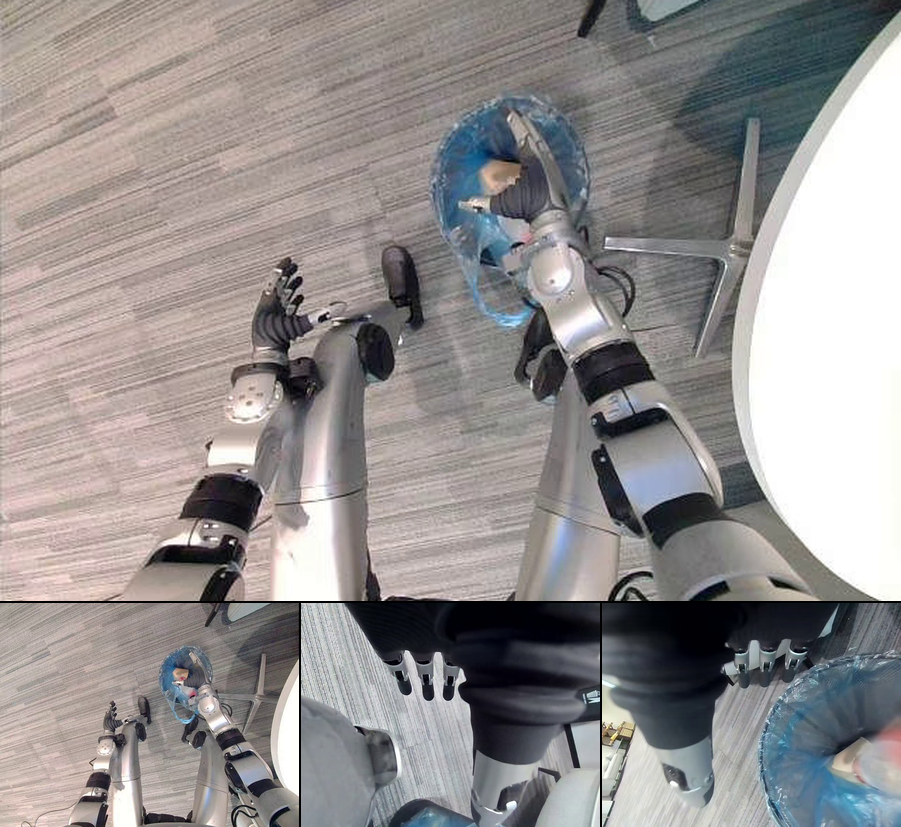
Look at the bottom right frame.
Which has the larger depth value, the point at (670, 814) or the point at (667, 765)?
point at (670, 814)
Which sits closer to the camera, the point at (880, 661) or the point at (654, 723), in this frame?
point at (654, 723)
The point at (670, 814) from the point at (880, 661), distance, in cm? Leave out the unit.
113.3
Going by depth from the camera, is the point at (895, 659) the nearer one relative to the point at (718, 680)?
no
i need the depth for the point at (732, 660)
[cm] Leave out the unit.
6.1
